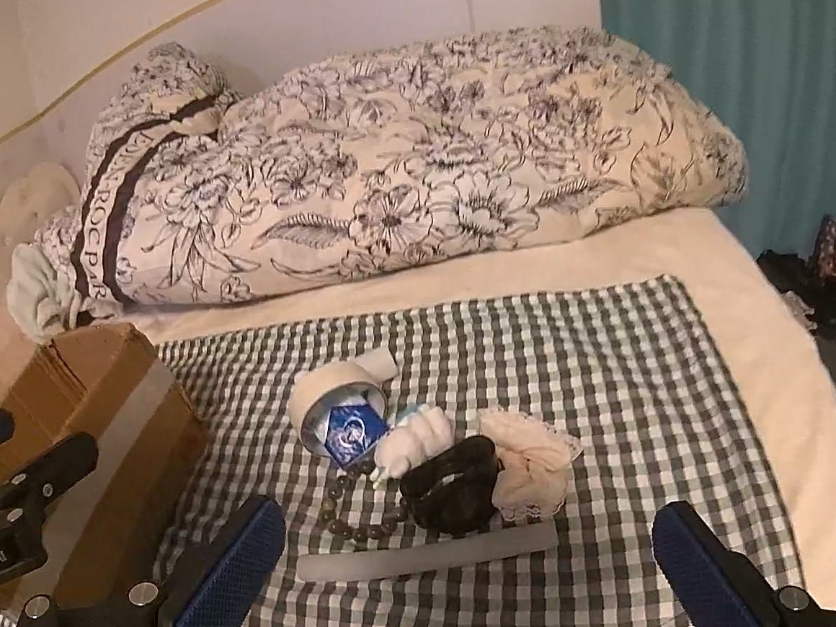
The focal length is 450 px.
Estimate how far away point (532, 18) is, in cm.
85.8
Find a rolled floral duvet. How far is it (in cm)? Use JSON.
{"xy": [400, 170], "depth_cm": 52.3}
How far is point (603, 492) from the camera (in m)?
0.30
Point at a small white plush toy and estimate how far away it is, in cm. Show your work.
Pixel: (418, 440)
Edge pixels: (375, 461), (448, 418)
Span in the image = sqrt((448 - 375)^2 + (461 - 418)^2) = 85 px
True span: about 6.5 cm
Depth = focal length * true span / span in the image = 450 * 6.5 / 85 = 34.4 cm
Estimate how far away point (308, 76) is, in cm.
62.7
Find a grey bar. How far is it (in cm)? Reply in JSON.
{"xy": [429, 556], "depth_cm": 29.4}
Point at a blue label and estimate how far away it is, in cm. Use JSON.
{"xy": [339, 411], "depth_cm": 36.1}
